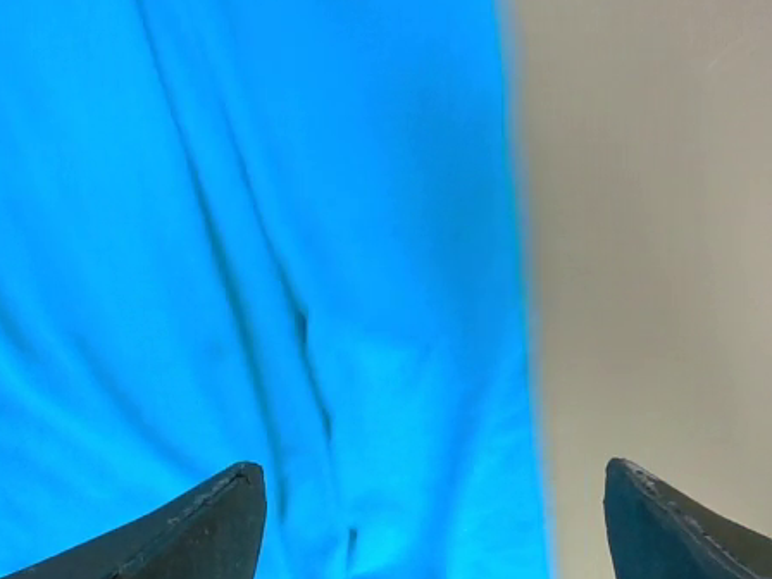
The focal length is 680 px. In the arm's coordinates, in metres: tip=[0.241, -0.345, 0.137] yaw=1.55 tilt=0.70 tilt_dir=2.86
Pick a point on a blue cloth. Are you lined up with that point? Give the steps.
Blue cloth: pixel (195, 223)
Spot straight below the gripper: (367, 380)
Error right in the image ≈ -0.062 m
Error up in the image ≈ 0.062 m
Image right, in the arm's axes = (cos(yaw), sin(yaw)) = (cos(1.55), sin(1.55)) = (0.021, 1.000)
Image up, in the arm's axes = (-sin(yaw), cos(yaw)) = (-1.000, 0.021)
Move = error right × image right + error up × image up = -0.062 × (0.021, 1.000) + 0.062 × (-1.000, 0.021) = (-0.063, -0.061) m
Goal = tip + move = (0.241, -0.345) + (-0.063, -0.061) = (0.178, -0.406) m
Length of the move = √((-0.063)² + (-0.061)²) = 0.088 m
Lined up (within 0.02 m)? 0.088 ≥ 0.02, so no
